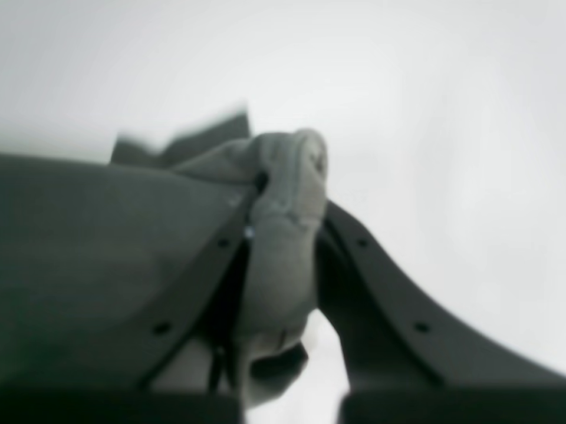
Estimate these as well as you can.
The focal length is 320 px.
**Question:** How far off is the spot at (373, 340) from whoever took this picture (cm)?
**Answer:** 6.6 cm

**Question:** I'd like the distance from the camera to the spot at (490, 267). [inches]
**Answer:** 9.6 in

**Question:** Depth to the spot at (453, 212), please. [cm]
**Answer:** 26.4 cm

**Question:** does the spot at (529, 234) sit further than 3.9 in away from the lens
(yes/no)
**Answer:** Yes

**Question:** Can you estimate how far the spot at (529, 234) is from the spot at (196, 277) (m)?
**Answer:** 0.273 m

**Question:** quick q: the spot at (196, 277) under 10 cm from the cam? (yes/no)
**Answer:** Yes

